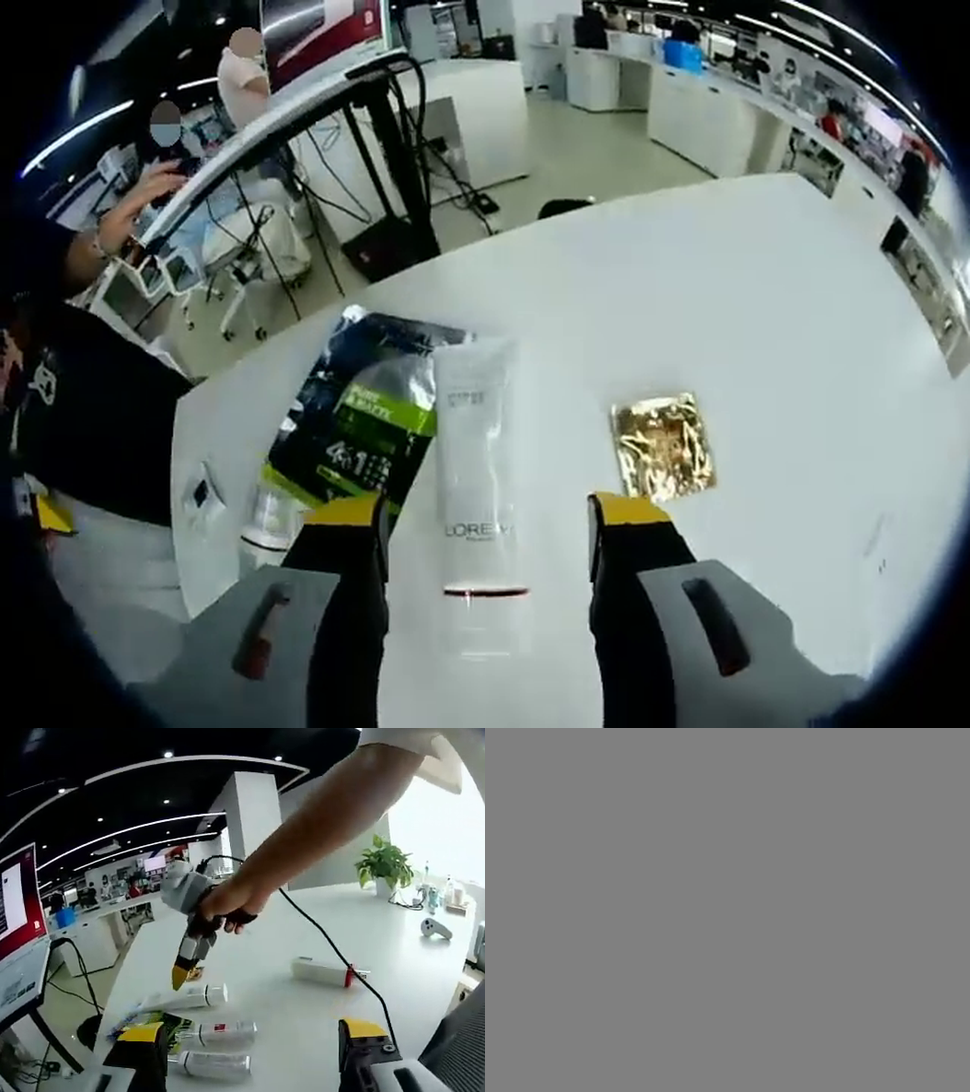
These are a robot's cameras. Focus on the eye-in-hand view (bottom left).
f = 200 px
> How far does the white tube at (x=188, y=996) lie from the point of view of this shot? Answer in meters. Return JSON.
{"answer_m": 0.332}
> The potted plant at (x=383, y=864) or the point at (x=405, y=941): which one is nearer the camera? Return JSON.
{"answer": "point at (x=405, y=941)"}
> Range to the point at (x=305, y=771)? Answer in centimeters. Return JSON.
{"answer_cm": 279.7}
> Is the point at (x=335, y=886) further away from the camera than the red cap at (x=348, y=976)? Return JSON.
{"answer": true}
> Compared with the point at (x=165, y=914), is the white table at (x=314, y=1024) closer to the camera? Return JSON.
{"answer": true}
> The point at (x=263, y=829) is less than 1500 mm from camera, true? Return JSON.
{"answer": false}
